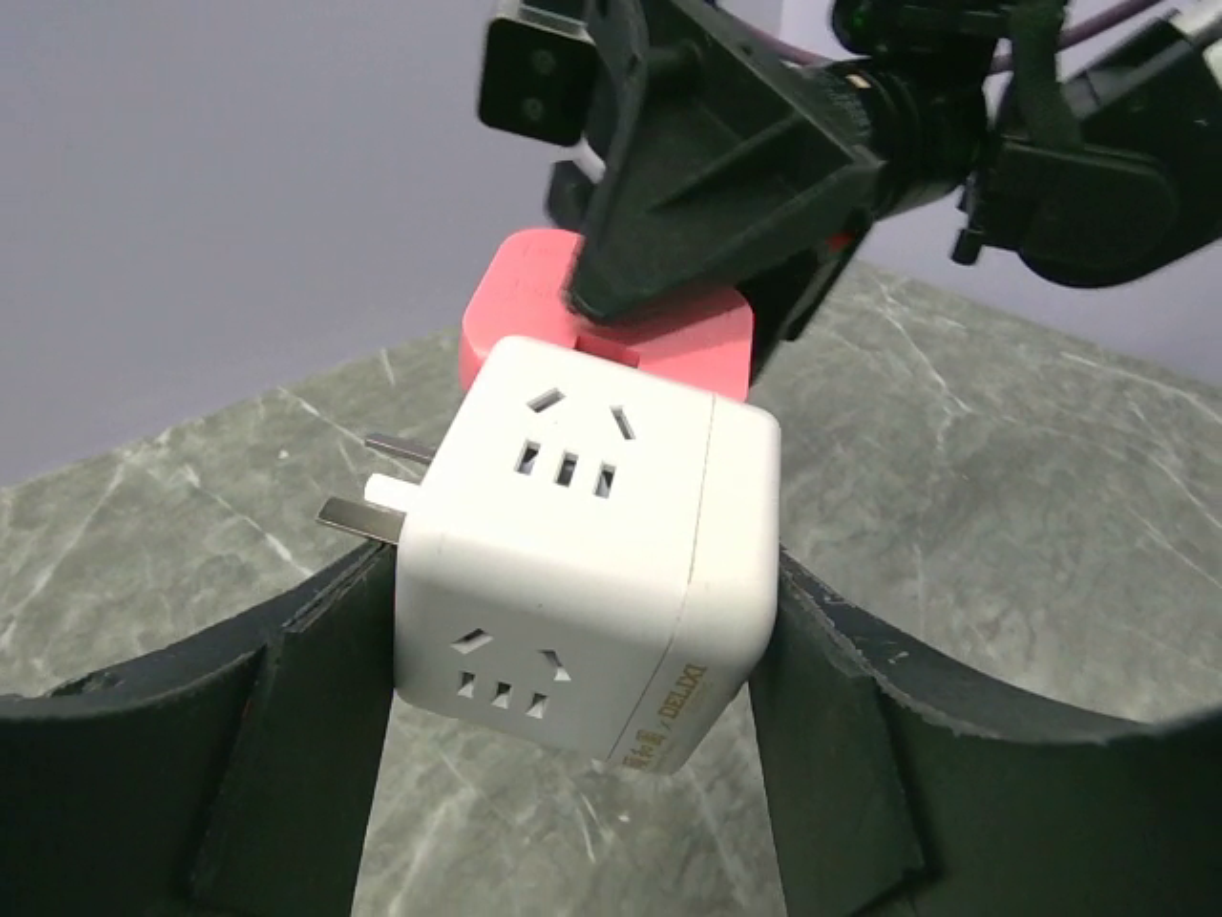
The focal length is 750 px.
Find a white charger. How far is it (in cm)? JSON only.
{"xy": [587, 574], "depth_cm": 10.9}
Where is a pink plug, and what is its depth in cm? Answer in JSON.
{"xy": [694, 344], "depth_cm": 16.8}
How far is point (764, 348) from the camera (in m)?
0.221
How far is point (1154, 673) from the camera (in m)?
0.378
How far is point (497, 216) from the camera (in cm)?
67.4
